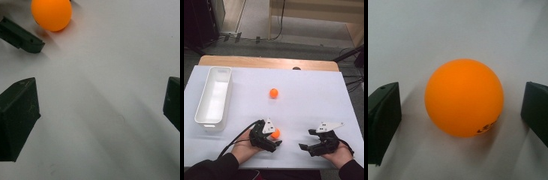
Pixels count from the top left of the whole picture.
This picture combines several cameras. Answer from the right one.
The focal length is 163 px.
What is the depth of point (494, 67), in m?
0.12
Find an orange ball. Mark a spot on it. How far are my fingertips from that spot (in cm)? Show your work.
Where the fingertips would meet: at (458, 92), depth ≈ 11.2 cm
Orange ball: at (464, 98), depth ≈ 6.8 cm
Ahead = object depth − fingertip depth = 6.8 − 11.2 = -4.4 cm
Right of the fingertips ≈ -0.2 cm
Down from the fingertips ≈ 0.2 cm
Total distance = √(ahead² + right² + down²) = √((-4.4)² + (-0.2)² + 0.2²) = 4.4 cm
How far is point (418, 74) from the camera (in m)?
0.12
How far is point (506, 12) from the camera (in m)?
0.14
